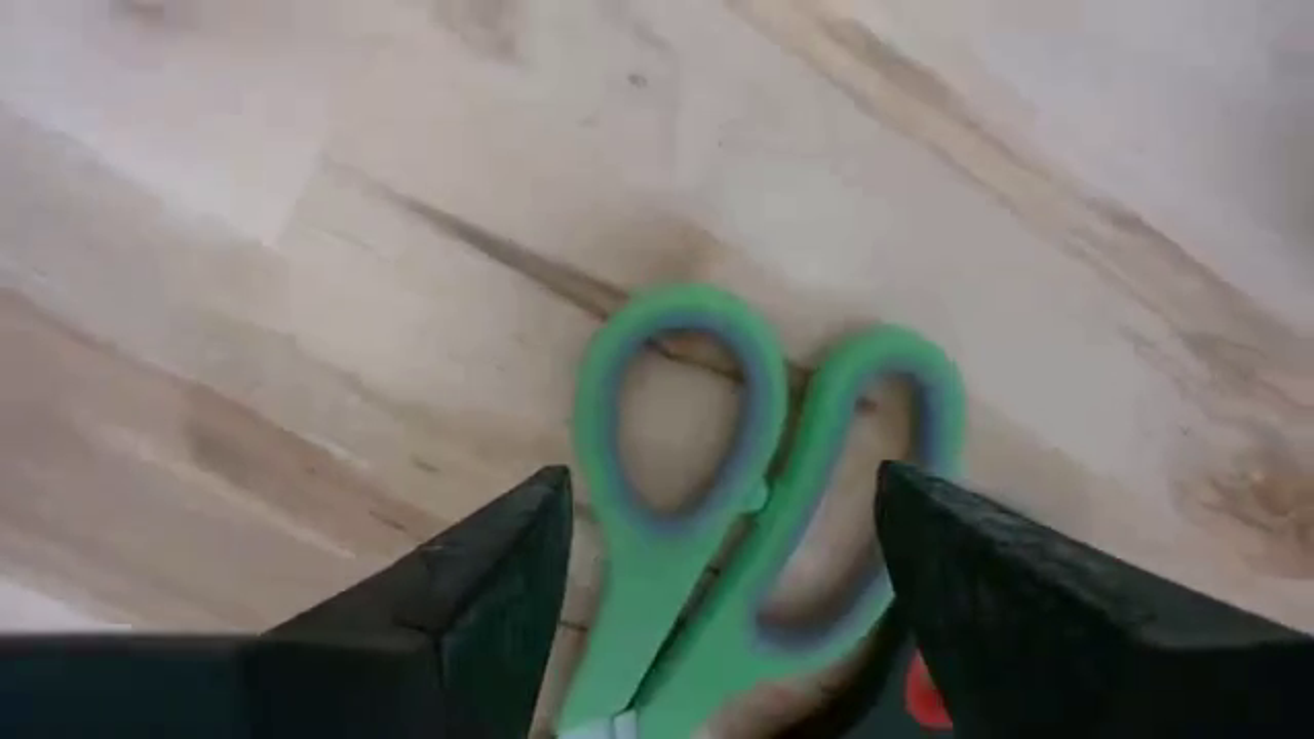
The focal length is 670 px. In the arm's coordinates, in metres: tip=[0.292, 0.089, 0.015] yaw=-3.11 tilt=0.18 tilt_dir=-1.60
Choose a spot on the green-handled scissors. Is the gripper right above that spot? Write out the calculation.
Green-handled scissors: pixel (653, 680)
Spot straight below the gripper: (712, 449)
Gap right in the picture ≈ -0.012 m
Gap up in the picture ≈ -0.048 m
Picture right, in the arm's axes = (cos(yaw), sin(yaw)) = (cos(-3.11), sin(-3.11)) = (-1.000, -0.032)
Picture up, in the arm's axes = (-sin(yaw), cos(yaw)) = (0.032, -1.000)
Move = gap right · picture right + gap up · picture up = -0.012 · (-1.000, -0.032) + (-0.048) · (0.032, -1.000) = (0.010, 0.048) m
Goal = tip + move = (0.292, 0.089) + (0.010, 0.048) = (0.302, 0.137) m
Length of the move = √(0.010² + 0.048²) = 0.049 m
Lined up (within 0.02 m)? 0.049 ≥ 0.02, so no
